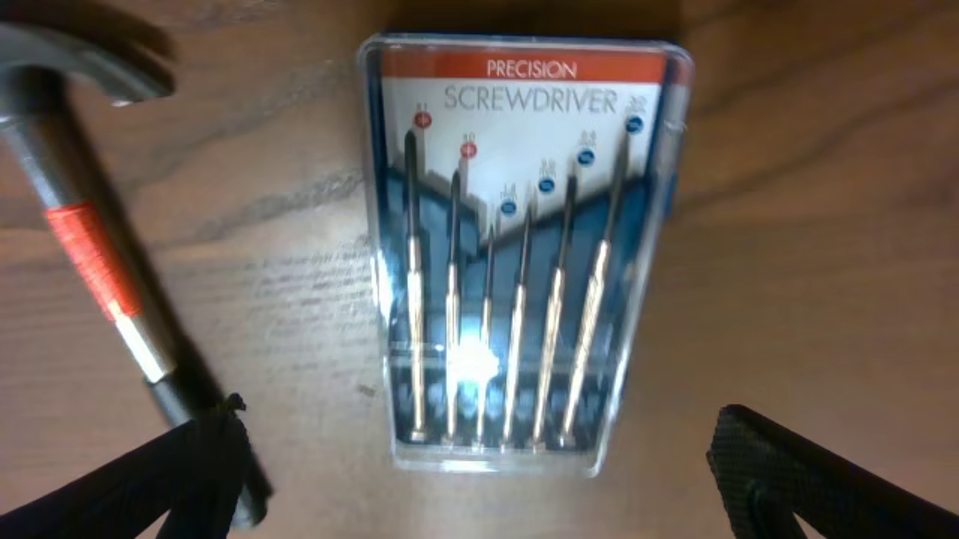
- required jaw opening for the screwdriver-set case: 3 in.
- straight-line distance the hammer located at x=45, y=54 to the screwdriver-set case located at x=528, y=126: 4 in.
